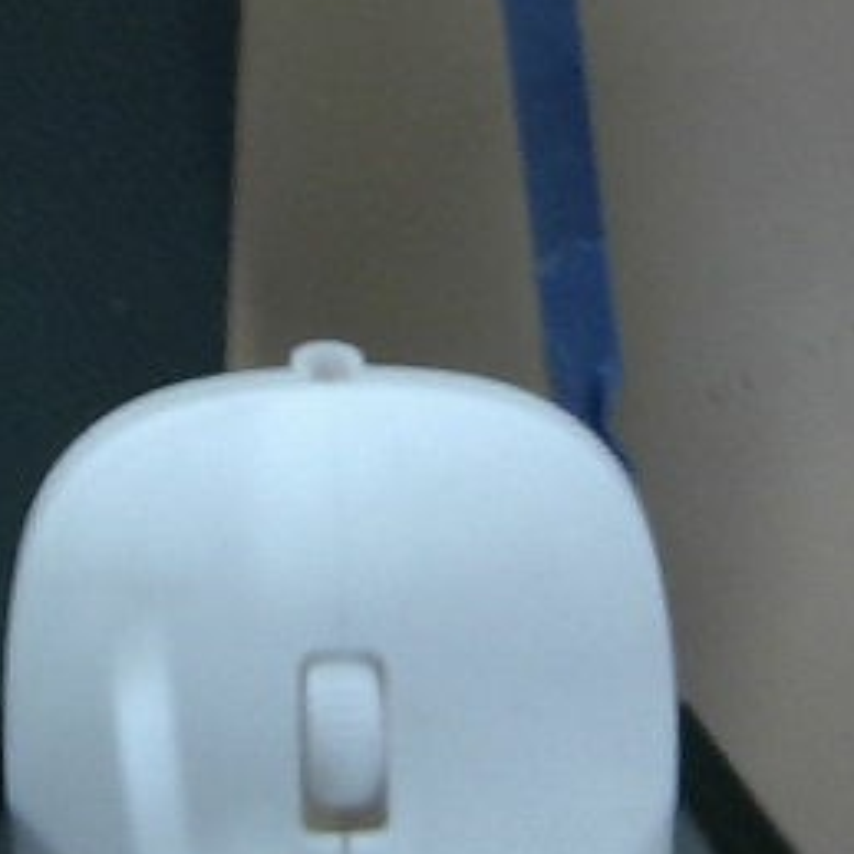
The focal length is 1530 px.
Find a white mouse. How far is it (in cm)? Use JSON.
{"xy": [344, 700], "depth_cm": 12.4}
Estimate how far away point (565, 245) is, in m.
0.208
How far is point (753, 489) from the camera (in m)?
0.215
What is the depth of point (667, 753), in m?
0.127
